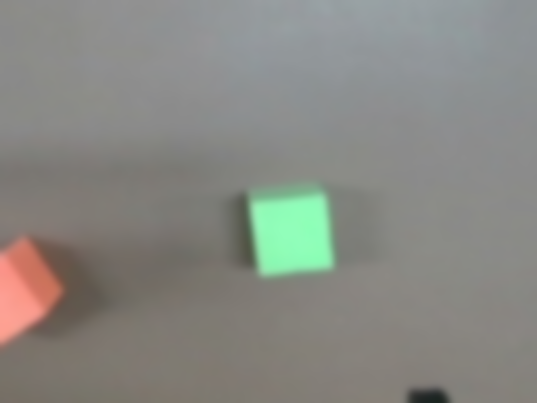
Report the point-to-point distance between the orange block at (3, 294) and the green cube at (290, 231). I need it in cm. The orange block at (3, 294) and the green cube at (290, 231) are 23.4 centimeters apart.
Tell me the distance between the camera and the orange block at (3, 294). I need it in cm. The distance from the camera to the orange block at (3, 294) is 58.2 centimeters.
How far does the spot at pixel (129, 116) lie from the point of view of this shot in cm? The distance from the camera to the spot at pixel (129, 116) comes out to 60.9 centimeters.
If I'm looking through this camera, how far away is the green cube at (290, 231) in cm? The green cube at (290, 231) sits 57.1 centimeters from the camera.
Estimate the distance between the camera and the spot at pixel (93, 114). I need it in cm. The depth of the spot at pixel (93, 114) is 60.8 centimeters.
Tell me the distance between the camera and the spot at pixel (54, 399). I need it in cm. In camera coordinates, the spot at pixel (54, 399) has a depth of 65.8 centimeters.
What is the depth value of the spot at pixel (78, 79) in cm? Measured from the camera, the spot at pixel (78, 79) is 60.2 centimeters away.
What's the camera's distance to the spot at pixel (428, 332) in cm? The estimated depth of the spot at pixel (428, 332) from the camera is 65.4 centimeters.
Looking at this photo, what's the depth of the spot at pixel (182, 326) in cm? The camera sees the spot at pixel (182, 326) at a depth of 64.7 centimeters.
